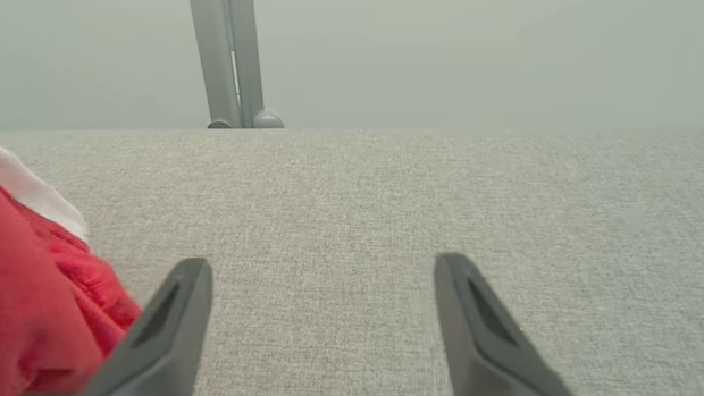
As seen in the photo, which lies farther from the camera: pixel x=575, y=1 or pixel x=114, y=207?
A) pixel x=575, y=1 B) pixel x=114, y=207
A
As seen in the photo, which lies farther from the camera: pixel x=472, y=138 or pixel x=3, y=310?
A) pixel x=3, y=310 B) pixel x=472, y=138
B
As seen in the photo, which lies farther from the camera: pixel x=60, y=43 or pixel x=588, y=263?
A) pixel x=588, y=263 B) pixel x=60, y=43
B
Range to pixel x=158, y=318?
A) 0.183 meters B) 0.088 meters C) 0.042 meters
B
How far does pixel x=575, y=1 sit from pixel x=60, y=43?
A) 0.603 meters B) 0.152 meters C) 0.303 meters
A
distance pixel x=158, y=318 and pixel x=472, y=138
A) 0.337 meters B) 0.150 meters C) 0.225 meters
A
